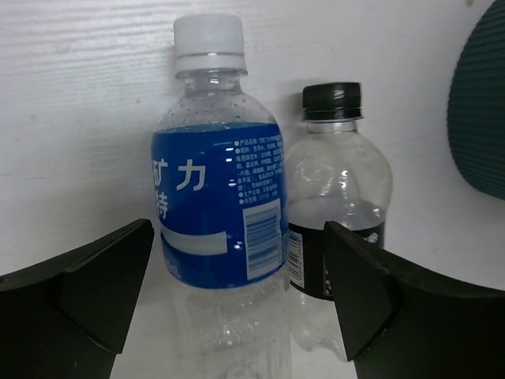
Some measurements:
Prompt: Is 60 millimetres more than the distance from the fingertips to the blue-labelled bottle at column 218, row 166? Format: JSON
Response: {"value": true}

